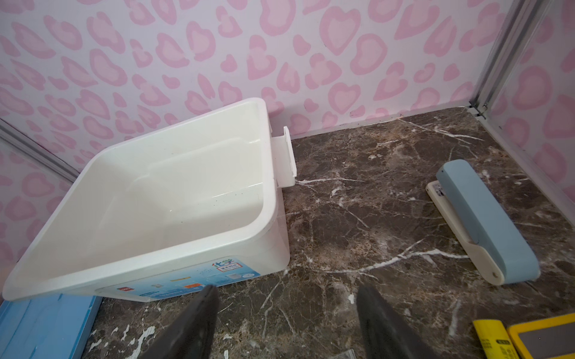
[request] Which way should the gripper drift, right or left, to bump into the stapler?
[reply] Right.
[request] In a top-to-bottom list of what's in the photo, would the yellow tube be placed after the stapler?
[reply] Yes.
